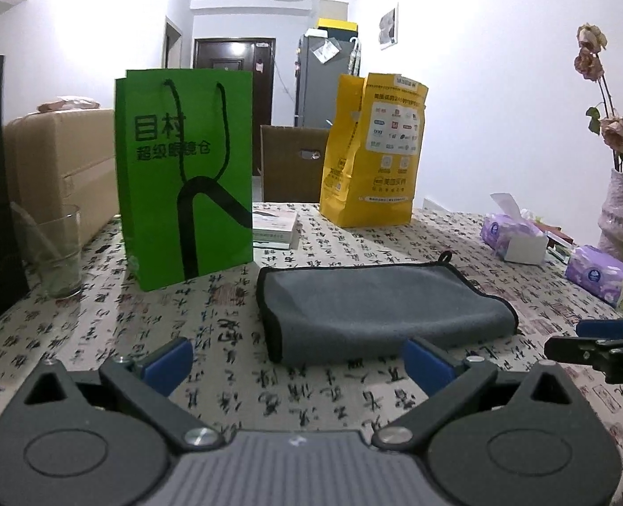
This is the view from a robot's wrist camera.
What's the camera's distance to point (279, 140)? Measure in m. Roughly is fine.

Around 1.25m.

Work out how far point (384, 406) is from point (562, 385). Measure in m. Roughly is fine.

Just about 0.20m.

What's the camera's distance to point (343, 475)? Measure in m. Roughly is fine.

I'd estimate 0.05m.

